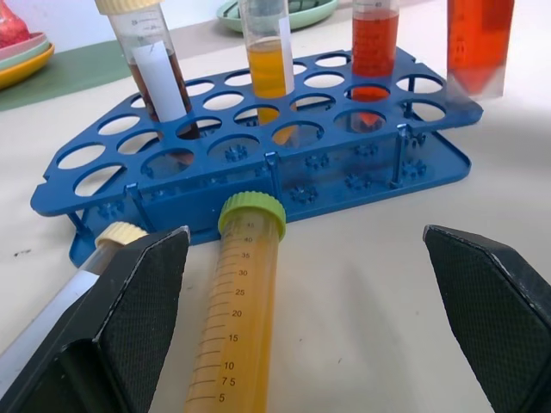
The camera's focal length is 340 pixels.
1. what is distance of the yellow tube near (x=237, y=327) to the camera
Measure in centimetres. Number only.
12.3
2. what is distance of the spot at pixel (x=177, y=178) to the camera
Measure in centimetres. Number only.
17.6
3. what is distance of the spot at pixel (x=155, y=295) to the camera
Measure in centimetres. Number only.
7.6
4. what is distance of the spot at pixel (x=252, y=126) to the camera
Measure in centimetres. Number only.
20.6
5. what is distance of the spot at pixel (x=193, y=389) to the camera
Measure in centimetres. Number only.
11.2
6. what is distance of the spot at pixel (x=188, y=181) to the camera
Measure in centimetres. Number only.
17.6
